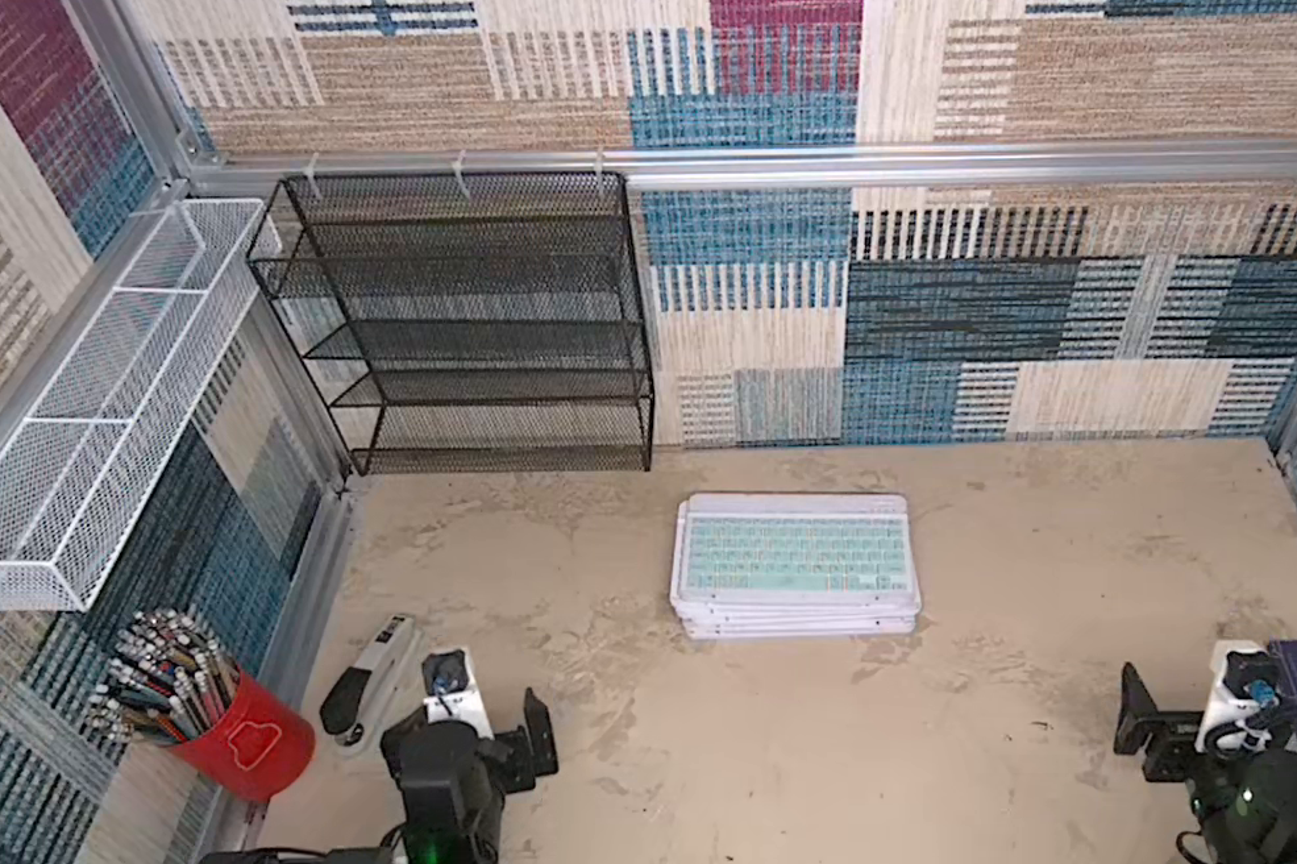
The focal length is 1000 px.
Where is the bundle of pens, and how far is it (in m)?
(170, 677), 0.833 m
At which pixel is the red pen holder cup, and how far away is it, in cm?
(257, 751), 89.8 cm
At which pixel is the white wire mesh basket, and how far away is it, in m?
(48, 518), 0.721 m
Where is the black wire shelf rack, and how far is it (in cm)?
(443, 322), 112.0 cm
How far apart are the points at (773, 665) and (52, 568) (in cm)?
62.8
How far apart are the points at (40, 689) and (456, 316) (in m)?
0.544
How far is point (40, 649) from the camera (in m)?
0.779
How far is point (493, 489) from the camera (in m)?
1.206
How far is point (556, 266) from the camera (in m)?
1.072
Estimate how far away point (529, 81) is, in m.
0.903
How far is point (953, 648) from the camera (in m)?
1.053
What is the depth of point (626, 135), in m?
0.951
